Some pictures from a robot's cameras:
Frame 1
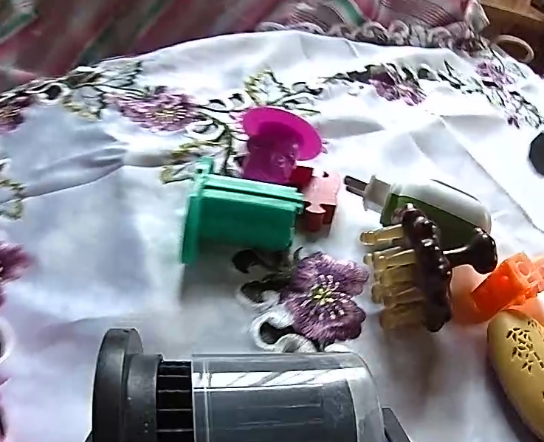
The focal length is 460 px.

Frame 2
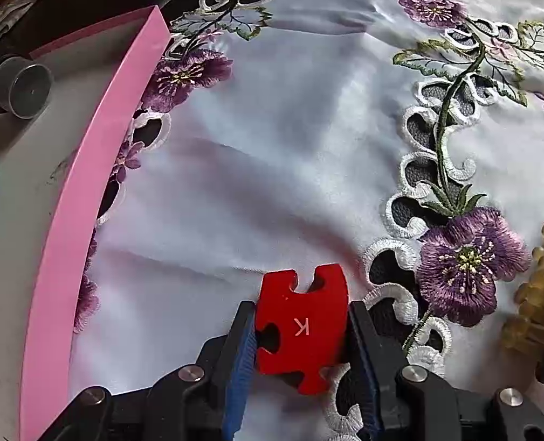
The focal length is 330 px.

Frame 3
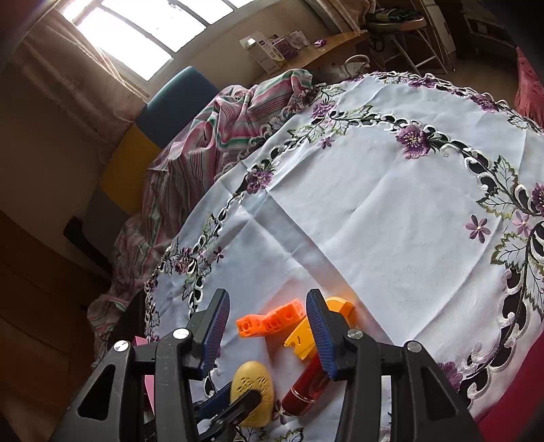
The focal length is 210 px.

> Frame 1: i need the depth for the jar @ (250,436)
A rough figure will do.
Seen from the camera, the jar @ (250,436) lies at a depth of 8 cm.
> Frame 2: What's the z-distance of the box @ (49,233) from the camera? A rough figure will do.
From where the picture was taken, the box @ (49,233) is about 11 cm away.
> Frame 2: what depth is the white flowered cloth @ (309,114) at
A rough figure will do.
The distance from the camera to the white flowered cloth @ (309,114) is 16 cm.
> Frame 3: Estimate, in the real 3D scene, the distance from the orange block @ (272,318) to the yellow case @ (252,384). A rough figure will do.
A straight line from the orange block @ (272,318) to the yellow case @ (252,384) would be 7 cm long.
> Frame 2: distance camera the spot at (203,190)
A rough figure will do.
The distance between the lens and the spot at (203,190) is 15 cm.
